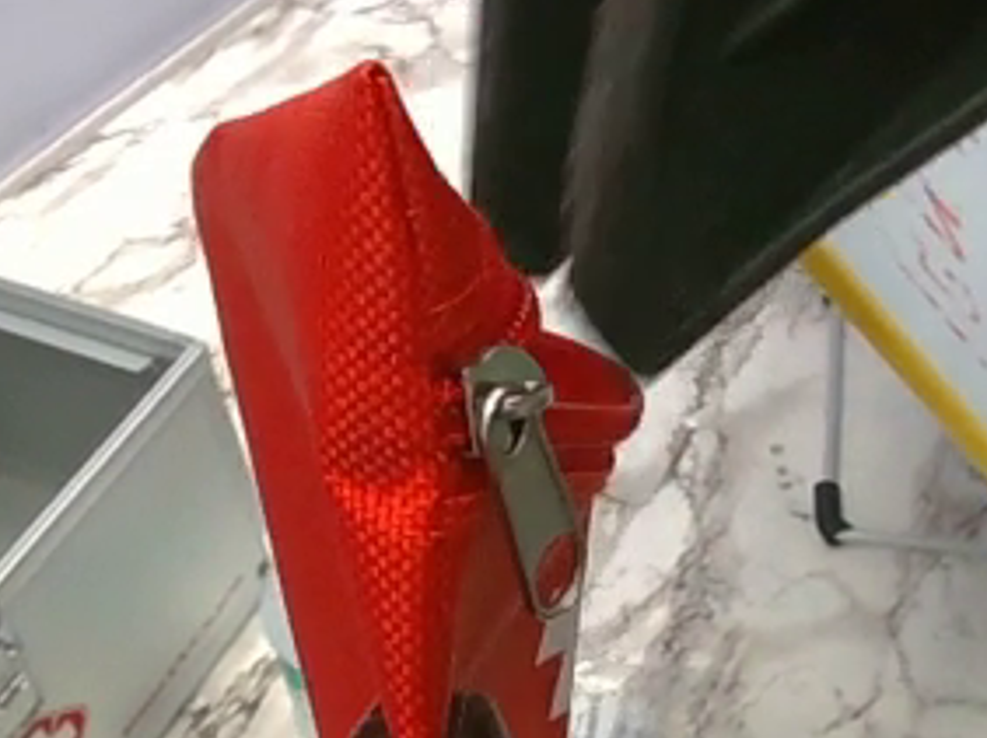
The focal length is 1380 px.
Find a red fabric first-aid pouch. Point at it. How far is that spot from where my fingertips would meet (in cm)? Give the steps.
Where the fingertips would meet: at (439, 726), depth ≈ 14.9 cm
Red fabric first-aid pouch: at (432, 431), depth ≈ 11.1 cm
Forward = object depth - fingertip depth = 11.1 - 14.9 = -3.8 cm
Right of the fingertips ≈ 0.1 cm
Down from the fingertips ≈ -2.9 cm
Straight-line distance = √(forward² + right² + down²) = √((-3.8)² + 0.1² + (-2.9)²) = 4.8 cm
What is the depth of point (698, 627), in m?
0.50
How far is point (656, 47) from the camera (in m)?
0.14
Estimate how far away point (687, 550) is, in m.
0.52
